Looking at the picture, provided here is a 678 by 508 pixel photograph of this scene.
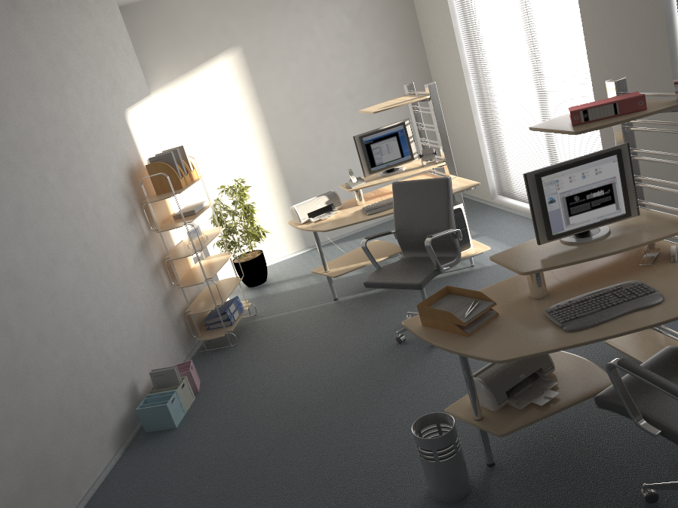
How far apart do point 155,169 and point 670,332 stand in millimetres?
3855

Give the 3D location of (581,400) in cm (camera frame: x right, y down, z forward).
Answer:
(115, 69, 319)

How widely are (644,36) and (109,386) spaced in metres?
4.20

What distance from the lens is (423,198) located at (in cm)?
478

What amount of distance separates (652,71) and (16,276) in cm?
415

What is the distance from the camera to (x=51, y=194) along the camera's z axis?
437cm

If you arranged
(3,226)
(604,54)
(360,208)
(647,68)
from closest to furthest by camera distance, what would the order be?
(3,226)
(647,68)
(604,54)
(360,208)

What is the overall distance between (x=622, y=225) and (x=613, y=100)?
64 cm

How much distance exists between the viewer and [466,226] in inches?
225

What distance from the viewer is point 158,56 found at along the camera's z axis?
6.67 meters

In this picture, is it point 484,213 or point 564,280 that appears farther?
point 484,213

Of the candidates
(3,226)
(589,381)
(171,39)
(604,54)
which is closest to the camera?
(589,381)

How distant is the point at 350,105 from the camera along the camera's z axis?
24.1ft

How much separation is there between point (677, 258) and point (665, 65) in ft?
5.24

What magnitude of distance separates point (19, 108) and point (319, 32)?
3.66m

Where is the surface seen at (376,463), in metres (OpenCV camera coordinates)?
(0.20, 1.13, 3.63)

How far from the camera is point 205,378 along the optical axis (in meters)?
5.21

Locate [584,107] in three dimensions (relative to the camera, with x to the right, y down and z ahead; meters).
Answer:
(1.16, -0.69, 3.19)

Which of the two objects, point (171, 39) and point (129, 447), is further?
point (171, 39)

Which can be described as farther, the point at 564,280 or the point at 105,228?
the point at 105,228

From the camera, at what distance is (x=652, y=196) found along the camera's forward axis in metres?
4.77

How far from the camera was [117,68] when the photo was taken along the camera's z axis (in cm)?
551

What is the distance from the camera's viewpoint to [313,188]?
7.44m
